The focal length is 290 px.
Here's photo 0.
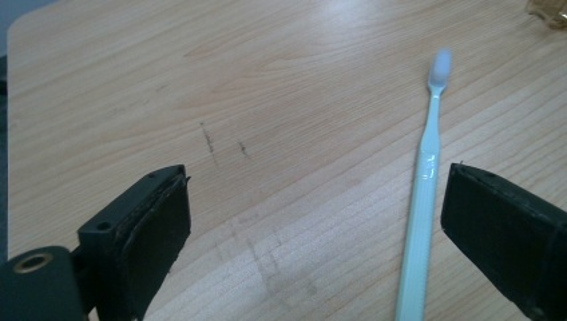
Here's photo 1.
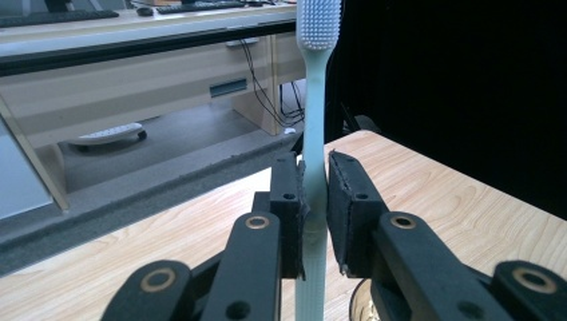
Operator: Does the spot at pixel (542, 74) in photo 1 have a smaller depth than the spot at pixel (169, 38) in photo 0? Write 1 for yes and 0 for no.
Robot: 0
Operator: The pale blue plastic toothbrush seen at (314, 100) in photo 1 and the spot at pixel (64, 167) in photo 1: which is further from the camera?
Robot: spot at pixel (64, 167) in photo 1
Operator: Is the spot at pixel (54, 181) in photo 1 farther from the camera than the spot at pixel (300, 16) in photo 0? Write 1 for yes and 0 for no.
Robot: 1
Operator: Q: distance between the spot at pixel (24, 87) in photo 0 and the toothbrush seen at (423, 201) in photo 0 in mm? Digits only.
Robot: 354
